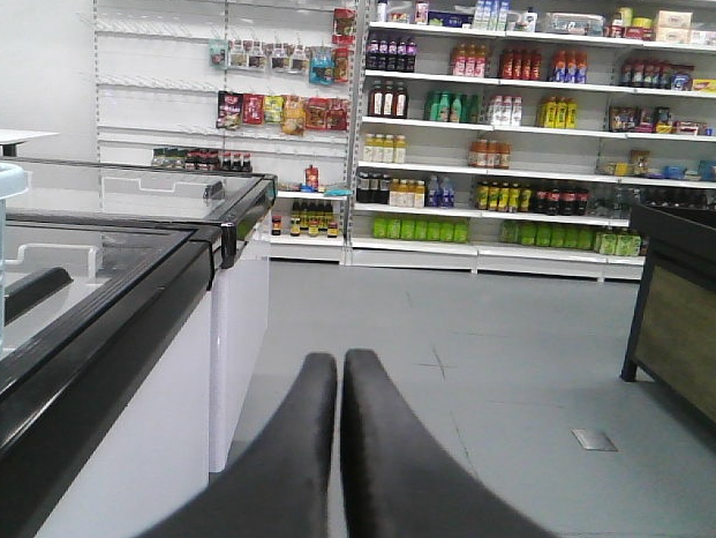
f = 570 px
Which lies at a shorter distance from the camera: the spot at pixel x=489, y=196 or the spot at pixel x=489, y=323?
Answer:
the spot at pixel x=489, y=323
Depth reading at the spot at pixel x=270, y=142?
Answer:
about 4.06 m
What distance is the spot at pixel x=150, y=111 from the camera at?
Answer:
about 3.98 m
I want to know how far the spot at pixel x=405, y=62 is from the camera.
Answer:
about 3.79 m
